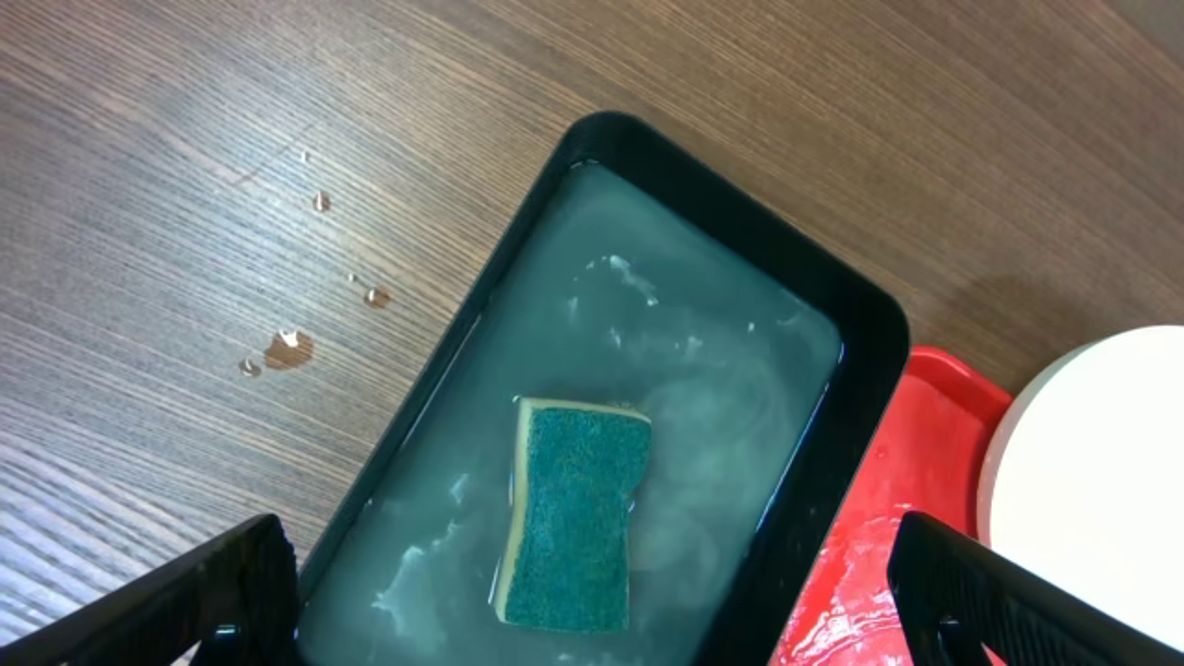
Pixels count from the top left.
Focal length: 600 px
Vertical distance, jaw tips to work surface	7.1 inches.
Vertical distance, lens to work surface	10.9 inches.
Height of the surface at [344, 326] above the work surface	0.0 inches.
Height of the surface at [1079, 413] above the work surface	0.7 inches.
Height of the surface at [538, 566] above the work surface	1.1 inches.
